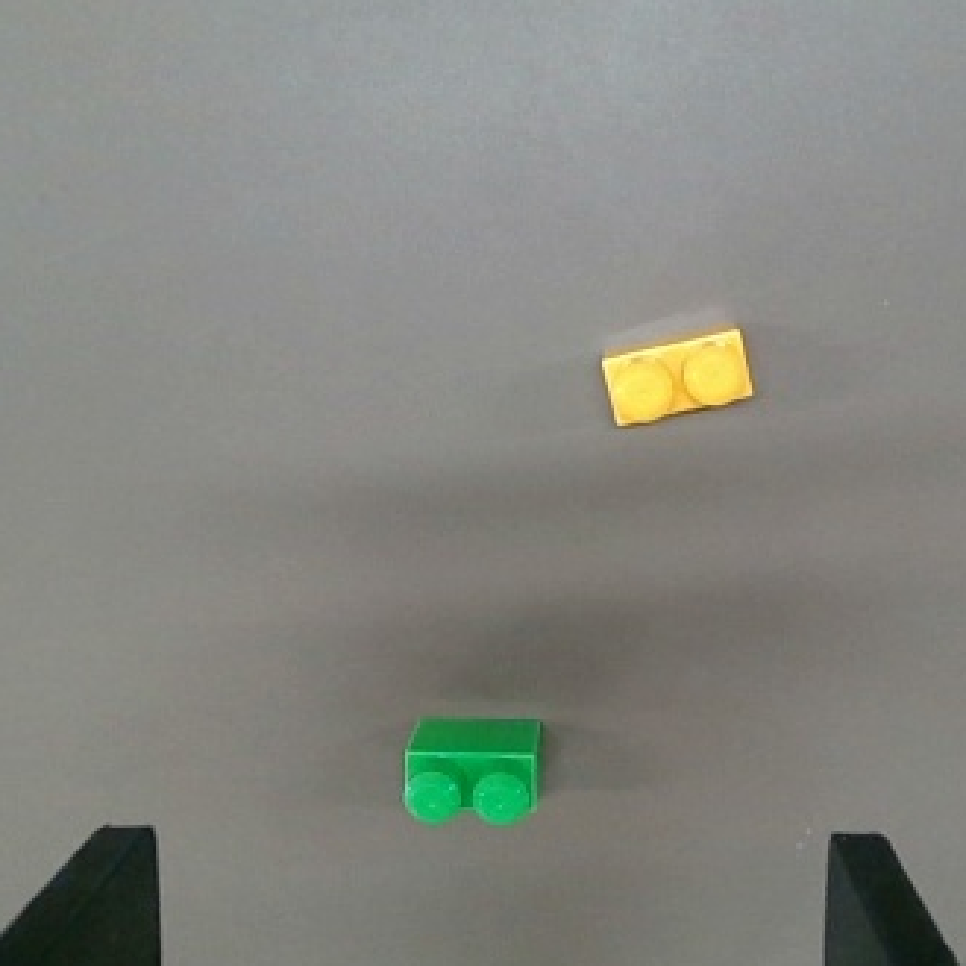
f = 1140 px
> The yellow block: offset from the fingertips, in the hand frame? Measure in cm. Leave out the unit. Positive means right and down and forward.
(7, -6, 33)
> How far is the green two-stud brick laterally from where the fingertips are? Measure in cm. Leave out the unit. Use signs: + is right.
-3
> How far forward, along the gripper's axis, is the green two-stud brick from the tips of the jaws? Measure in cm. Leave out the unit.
36
